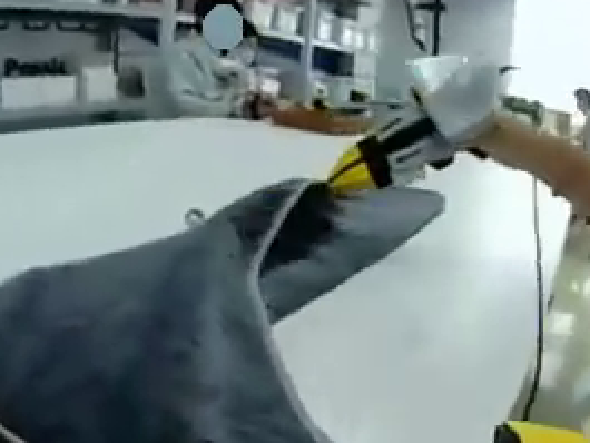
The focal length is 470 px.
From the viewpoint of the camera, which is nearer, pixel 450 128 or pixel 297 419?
pixel 297 419

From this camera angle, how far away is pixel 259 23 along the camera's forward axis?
3.384m

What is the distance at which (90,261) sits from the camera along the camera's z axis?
0.378 metres

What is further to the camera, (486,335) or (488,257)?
(488,257)

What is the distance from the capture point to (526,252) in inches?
22.29

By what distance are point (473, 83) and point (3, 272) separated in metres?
0.435

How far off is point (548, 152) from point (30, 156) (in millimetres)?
837

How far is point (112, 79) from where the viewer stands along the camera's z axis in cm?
267.5

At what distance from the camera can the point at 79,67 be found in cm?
259.0

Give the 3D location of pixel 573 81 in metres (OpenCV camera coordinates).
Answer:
(3.407, -1.661, 4.820)

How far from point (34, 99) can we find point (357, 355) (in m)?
2.544

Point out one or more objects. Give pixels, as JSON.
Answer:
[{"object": "towel", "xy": [161, 339]}]

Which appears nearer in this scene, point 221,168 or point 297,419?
point 297,419

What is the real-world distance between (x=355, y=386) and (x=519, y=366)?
0.443 feet

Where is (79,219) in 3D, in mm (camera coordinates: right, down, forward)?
(-244, -3, 497)

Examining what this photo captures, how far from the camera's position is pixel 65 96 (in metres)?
2.450

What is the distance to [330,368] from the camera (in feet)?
0.964

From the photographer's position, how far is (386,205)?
66.9 cm
